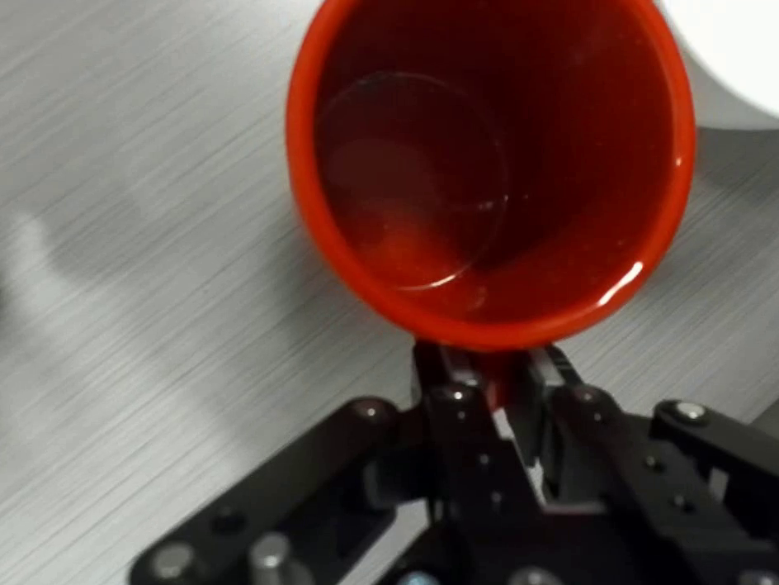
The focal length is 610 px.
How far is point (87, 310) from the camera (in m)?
0.227
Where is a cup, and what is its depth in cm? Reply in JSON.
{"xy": [492, 126], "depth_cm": 20.3}
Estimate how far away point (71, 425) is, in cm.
22.9
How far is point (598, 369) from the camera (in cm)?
26.6
